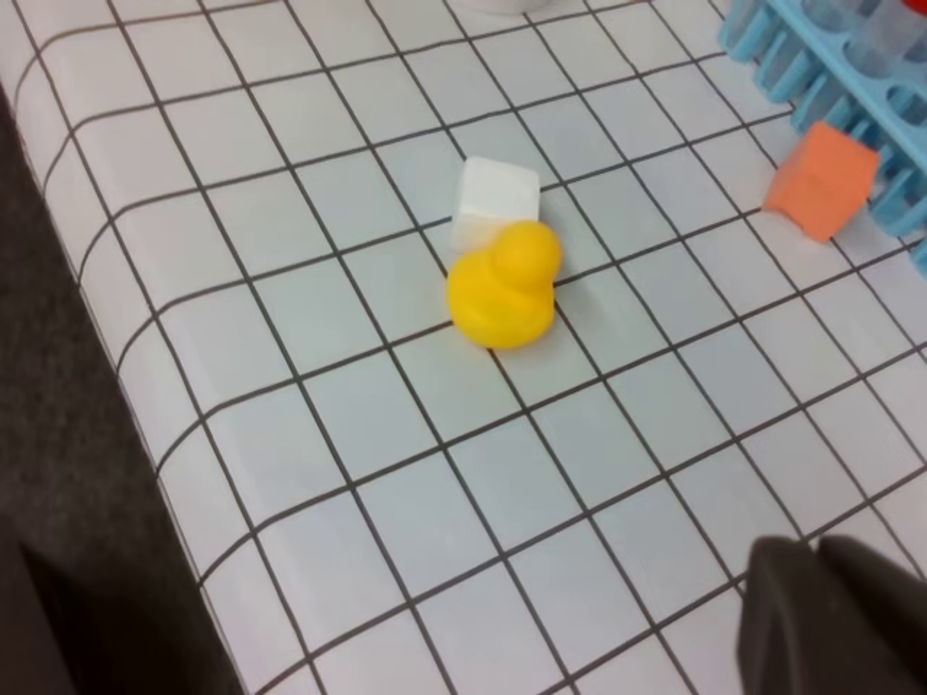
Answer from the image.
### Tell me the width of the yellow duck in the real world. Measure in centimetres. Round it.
4 centimeters

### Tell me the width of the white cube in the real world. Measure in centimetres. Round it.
3 centimeters

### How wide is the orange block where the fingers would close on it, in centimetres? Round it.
4 centimeters

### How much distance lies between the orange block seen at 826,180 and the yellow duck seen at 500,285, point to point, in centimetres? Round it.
18 centimeters

